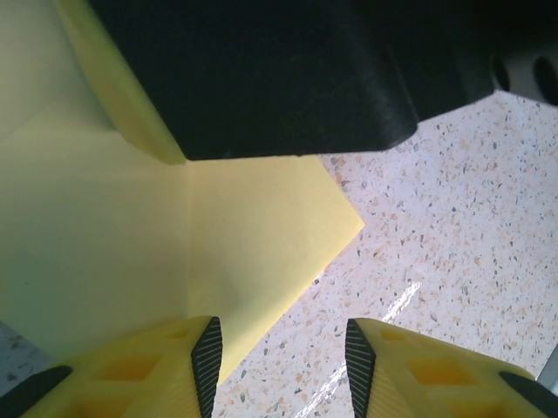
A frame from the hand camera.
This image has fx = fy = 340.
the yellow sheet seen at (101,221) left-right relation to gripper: Left
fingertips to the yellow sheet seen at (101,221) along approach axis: 0.9 centimetres
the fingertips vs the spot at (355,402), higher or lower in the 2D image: Higher
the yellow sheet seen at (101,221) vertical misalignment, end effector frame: 2.9 centimetres up
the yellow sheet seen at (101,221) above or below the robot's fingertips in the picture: Above
